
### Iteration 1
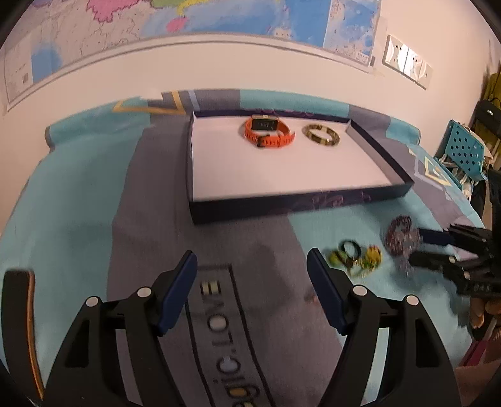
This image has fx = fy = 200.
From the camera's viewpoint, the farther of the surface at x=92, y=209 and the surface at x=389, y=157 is the surface at x=389, y=157.
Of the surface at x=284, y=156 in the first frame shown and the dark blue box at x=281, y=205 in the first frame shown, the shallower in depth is the dark blue box at x=281, y=205 in the first frame shown.
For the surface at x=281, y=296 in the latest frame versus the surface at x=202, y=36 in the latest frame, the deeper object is the surface at x=202, y=36 in the latest frame.

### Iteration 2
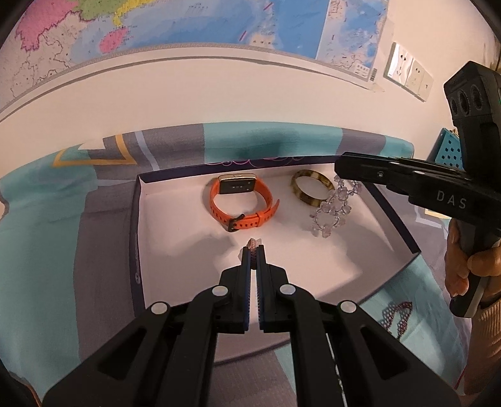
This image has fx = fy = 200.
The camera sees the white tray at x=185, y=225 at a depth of 186 millimeters.
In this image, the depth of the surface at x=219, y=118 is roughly 256 millimeters.
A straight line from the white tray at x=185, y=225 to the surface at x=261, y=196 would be 91 millimeters long.
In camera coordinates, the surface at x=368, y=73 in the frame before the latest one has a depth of 324 millimeters.
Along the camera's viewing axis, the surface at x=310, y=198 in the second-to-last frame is 174 millimeters out.
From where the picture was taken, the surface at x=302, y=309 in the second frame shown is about 66 millimeters away.
